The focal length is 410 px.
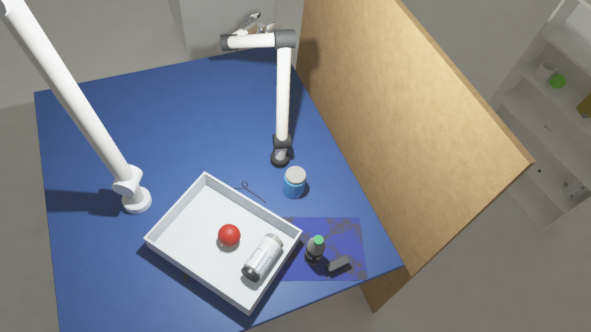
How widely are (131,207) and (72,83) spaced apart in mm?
539

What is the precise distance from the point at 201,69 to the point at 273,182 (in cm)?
65.1

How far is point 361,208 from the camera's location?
148.5 cm

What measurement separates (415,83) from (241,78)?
824 mm

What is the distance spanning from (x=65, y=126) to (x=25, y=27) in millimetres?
850

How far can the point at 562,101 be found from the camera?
2077mm

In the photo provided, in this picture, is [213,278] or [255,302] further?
[213,278]

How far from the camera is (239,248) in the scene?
135.2 centimetres

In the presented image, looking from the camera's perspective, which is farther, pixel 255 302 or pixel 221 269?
pixel 221 269

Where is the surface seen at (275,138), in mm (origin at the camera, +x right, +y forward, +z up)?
(-71, 1429, 98)

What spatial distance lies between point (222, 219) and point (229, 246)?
117 millimetres

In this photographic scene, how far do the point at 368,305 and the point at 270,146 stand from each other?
1.056 m

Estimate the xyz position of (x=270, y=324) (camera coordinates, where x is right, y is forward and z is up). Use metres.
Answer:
(-0.125, 2.006, -0.780)

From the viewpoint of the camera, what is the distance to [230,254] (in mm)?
1338

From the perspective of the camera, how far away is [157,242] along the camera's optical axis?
4.383ft

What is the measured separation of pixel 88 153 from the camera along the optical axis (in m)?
1.502

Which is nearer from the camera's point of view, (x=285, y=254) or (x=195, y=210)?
(x=285, y=254)

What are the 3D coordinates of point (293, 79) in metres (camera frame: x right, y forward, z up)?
(-0.007, 1.809, 0.385)

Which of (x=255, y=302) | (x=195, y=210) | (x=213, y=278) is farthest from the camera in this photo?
(x=195, y=210)

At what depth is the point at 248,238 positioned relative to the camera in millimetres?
1374

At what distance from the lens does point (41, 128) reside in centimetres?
154.2

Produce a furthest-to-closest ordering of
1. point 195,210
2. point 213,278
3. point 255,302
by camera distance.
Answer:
point 195,210 → point 213,278 → point 255,302

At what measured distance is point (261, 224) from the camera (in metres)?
1.406
